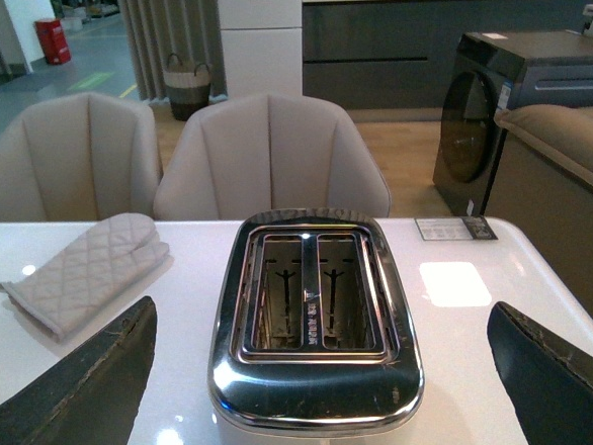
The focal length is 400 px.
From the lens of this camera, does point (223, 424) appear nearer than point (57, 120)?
Yes

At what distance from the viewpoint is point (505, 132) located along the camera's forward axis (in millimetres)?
1653

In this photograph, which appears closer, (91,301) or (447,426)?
(447,426)

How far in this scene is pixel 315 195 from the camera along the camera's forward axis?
0.92m

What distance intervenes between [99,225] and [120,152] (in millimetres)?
277

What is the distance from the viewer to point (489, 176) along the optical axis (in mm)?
1801

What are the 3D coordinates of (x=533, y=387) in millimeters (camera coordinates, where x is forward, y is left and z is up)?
(85, -50, -35)

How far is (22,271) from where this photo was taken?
65.3 cm

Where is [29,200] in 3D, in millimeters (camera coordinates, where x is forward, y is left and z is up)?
(961, 650, 53)

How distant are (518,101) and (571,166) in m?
0.48

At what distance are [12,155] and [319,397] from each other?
98.9 cm

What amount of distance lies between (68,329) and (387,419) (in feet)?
1.45

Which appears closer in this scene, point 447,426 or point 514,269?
point 447,426

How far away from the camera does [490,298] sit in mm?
604

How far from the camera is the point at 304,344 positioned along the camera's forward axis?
0.29 m

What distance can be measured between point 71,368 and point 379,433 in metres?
0.23

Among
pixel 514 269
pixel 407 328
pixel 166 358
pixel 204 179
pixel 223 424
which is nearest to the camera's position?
pixel 223 424

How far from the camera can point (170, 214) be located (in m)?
0.83

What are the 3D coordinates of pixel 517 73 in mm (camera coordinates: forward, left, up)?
(1560, -853, 577)

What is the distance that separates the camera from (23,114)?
3.063 ft

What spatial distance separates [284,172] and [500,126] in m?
1.19

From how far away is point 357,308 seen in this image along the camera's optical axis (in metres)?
0.39

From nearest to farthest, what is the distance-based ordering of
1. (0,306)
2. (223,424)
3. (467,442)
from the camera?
(223,424) < (467,442) < (0,306)
